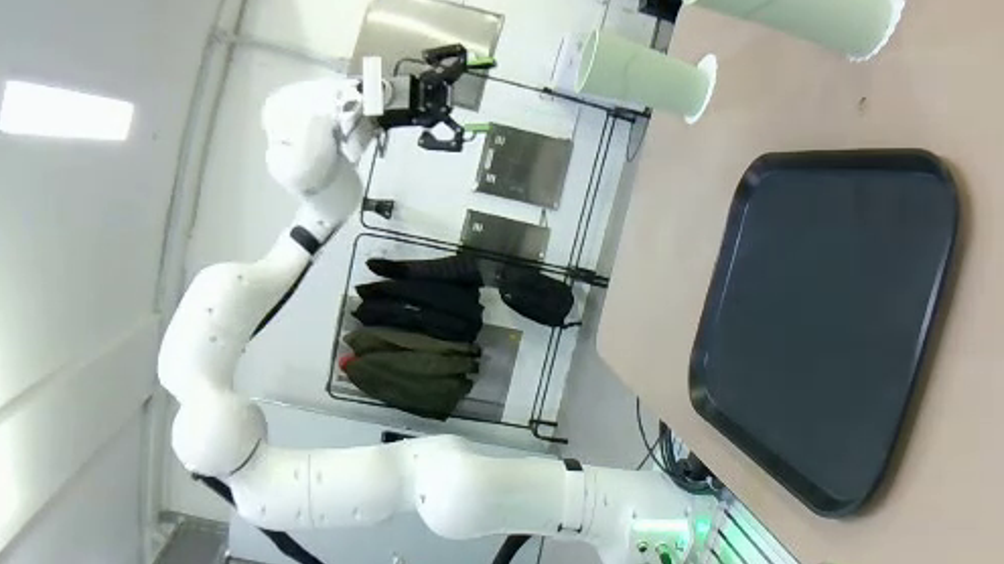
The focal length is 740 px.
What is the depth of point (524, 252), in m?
4.402
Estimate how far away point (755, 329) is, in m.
0.670
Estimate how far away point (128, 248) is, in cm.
319.3
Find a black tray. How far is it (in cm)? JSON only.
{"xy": [826, 287], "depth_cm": 56.5}
